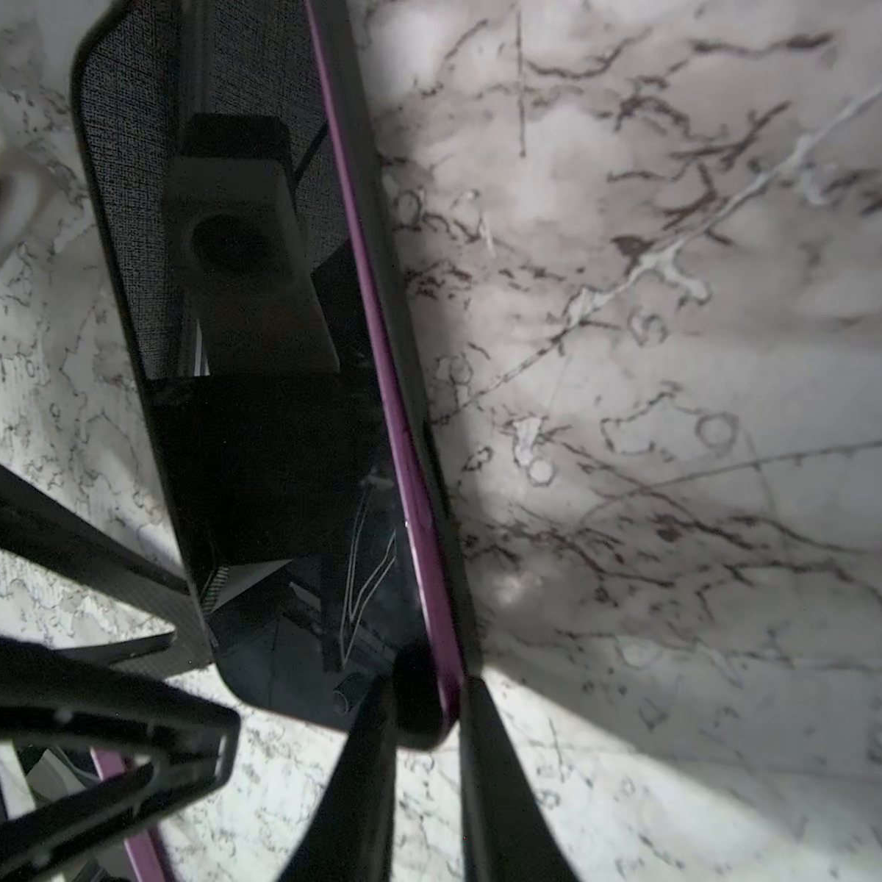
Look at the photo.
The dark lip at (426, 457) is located 0.045 m from the end effector's fingertips.
